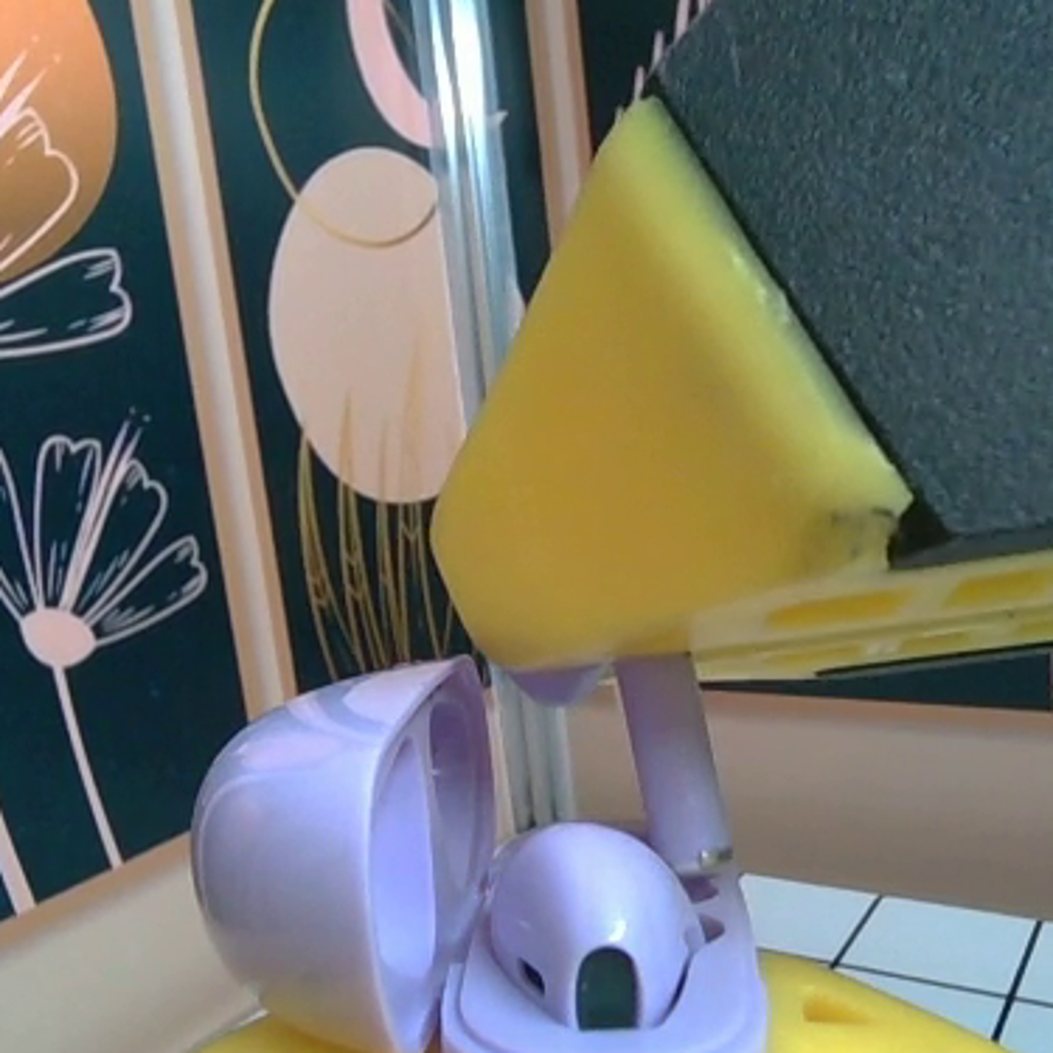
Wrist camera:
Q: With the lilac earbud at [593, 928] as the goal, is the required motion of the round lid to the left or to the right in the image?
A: Right
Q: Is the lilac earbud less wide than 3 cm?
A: Yes
